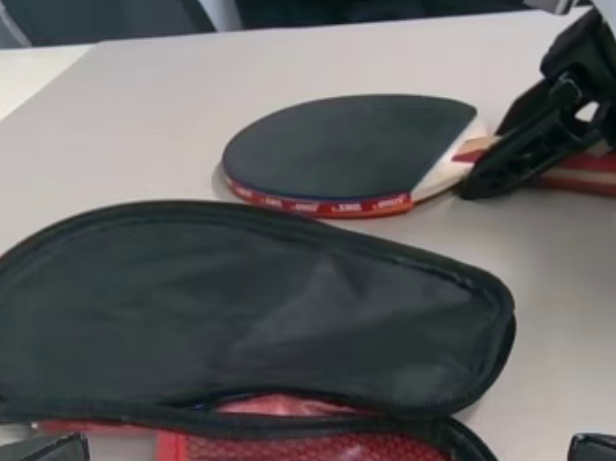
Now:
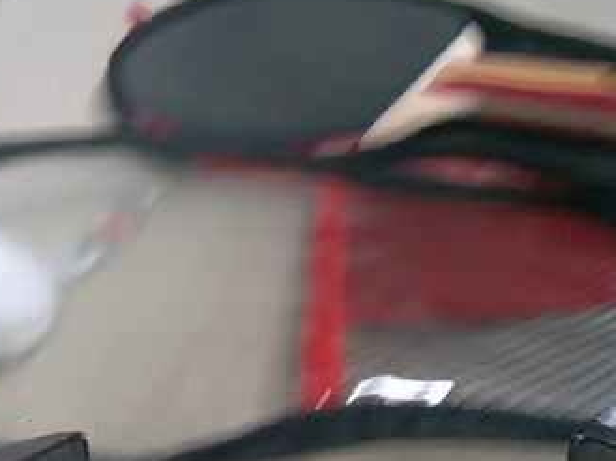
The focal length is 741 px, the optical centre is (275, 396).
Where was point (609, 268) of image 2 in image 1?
out of view
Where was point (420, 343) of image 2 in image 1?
out of view
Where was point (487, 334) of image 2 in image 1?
out of view
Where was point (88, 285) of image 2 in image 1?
out of view
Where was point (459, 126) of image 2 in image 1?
[282, 354]
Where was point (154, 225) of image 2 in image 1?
out of view
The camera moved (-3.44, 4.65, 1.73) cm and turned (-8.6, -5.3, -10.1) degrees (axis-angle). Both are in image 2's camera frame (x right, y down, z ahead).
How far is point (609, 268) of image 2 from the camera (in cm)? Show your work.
Same point in image 1: out of view, so can't triangulate
Estimated depth ≈ 23.5 cm
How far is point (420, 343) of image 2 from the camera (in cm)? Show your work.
Same point in image 1: out of view, so can't triangulate
Estimated depth ≈ 22.1 cm
